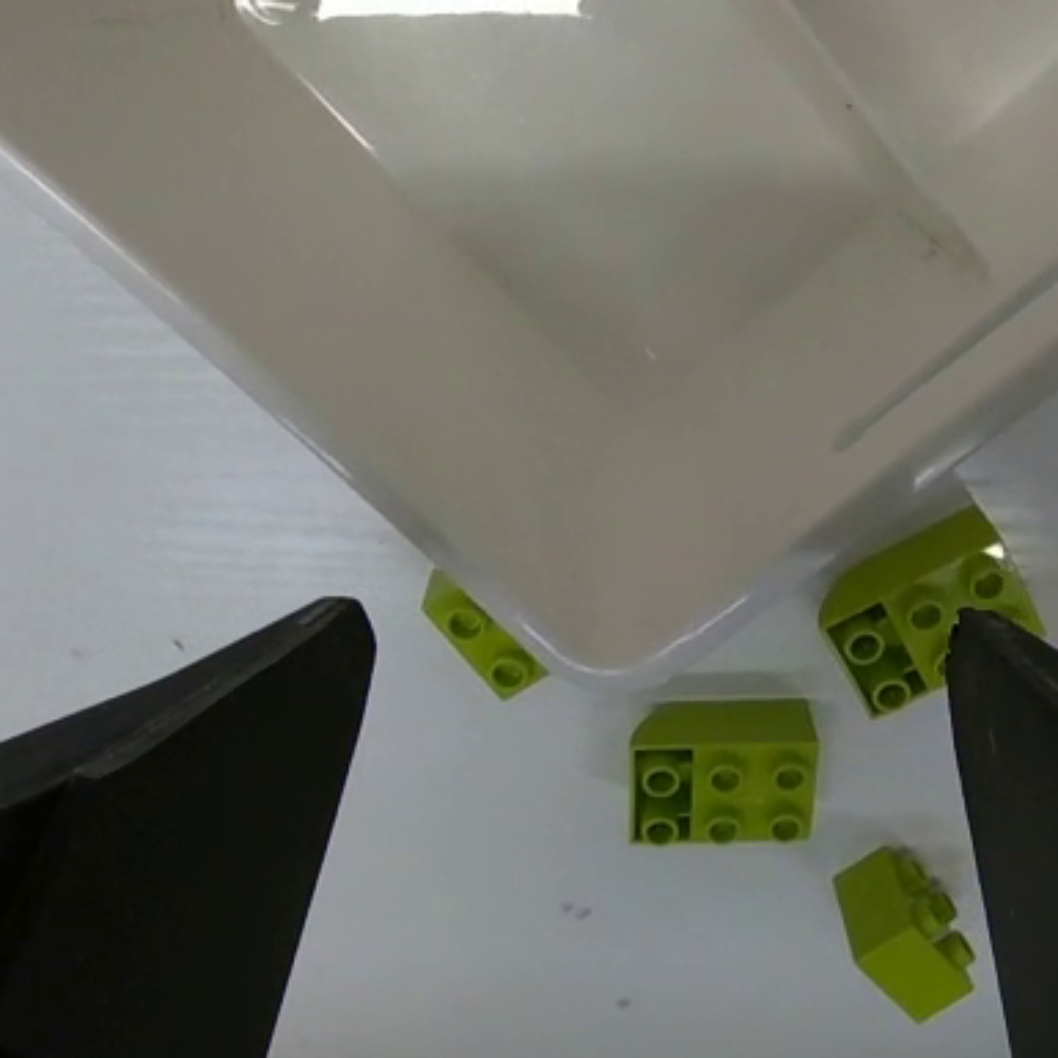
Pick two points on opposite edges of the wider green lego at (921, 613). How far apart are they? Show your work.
True size ≈ 4.5 cm
Opposite edges: (838, 655), (1013, 568)
Apparent size = √((1013 − 838)² + (655 − 568)²) = 195 px
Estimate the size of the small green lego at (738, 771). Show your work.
True size ≈ 4.5 cm
Opposite edges: (633, 774), (814, 770)
Apparent size = √((814 − 633)² + (774 − 770)²) = 181 px
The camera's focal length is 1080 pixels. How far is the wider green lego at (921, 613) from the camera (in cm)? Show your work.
Distance = focal length × true size / apparent size = 1080 × 4.5 / 195 = 24.9 cm
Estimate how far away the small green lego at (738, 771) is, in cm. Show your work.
Distance = focal length × true size / apparent size = 1080 × 4.5 / 181 = 26.9 cm
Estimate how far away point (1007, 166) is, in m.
0.201
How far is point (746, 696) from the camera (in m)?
0.282
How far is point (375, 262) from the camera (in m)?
0.194
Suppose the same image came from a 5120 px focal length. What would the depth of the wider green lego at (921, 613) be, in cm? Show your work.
Distance = focal length × true size / apparent size = 5120 × 4.5 / 195 = 118.2 cm
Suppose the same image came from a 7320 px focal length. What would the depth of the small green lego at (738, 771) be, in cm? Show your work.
Distance = focal length × true size / apparent size = 7320 × 4.5 / 181 = 182.0 cm
